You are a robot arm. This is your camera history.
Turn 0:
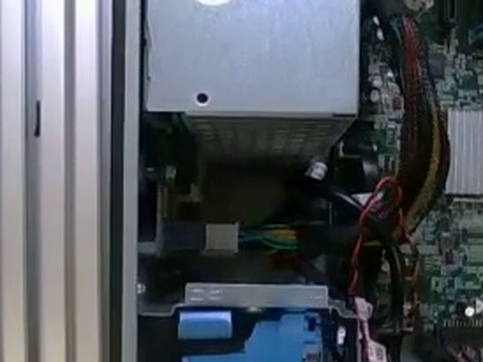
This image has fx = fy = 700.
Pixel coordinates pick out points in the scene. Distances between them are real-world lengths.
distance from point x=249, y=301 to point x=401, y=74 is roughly 12.7 centimetres
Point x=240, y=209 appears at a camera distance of 34.7 centimetres.
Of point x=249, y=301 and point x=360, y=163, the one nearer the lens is point x=249, y=301.
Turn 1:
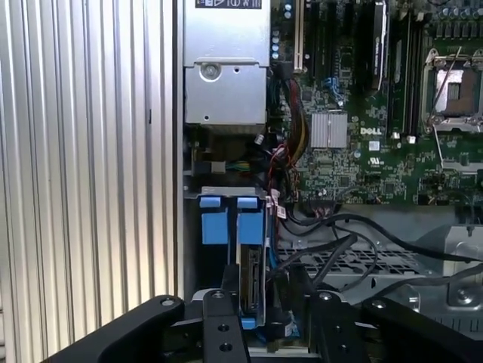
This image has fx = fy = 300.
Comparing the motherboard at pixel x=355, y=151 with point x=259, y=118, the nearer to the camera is point x=259, y=118.
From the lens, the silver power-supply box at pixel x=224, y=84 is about 23.1 centimetres away.
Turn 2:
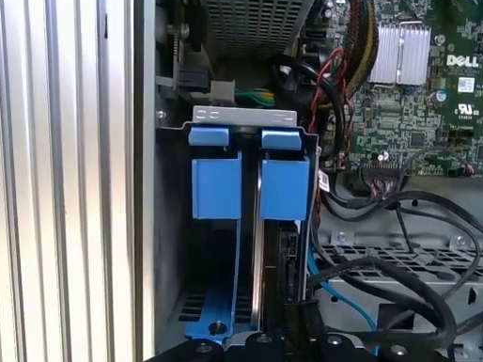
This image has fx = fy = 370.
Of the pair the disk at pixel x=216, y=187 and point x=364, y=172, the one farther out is point x=364, y=172.
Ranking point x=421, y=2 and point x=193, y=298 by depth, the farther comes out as point x=421, y=2.
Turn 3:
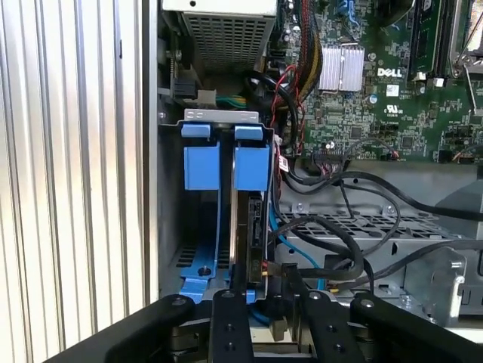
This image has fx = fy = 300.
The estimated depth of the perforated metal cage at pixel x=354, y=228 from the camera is 28.4 centimetres.
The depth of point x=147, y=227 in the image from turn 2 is 15.2 centimetres.
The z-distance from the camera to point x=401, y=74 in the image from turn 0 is 29.0 centimetres.
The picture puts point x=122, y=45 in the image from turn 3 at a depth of 31.9 centimetres.
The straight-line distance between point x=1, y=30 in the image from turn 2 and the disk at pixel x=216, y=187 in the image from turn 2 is 26.1 centimetres.
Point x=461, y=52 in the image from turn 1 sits 36.7 centimetres from the camera.
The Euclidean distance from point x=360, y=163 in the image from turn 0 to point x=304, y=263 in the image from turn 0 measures 6.0 centimetres.
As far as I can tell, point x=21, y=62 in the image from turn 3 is 31.3 centimetres from the camera.
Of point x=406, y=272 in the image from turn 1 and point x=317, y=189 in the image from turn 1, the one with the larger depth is point x=317, y=189 in the image from turn 1.
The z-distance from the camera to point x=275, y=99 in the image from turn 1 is 35.4 centimetres.
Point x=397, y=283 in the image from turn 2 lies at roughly 22.1 centimetres from the camera.
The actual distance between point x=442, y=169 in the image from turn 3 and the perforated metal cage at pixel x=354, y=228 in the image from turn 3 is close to 14.9 centimetres.
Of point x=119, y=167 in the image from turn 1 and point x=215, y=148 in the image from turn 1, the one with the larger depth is point x=119, y=167 in the image from turn 1.
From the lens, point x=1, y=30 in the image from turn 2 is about 30.9 centimetres away.
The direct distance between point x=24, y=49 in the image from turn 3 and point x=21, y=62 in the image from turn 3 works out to 1.3 centimetres.
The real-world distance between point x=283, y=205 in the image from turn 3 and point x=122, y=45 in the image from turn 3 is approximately 24.7 centimetres.
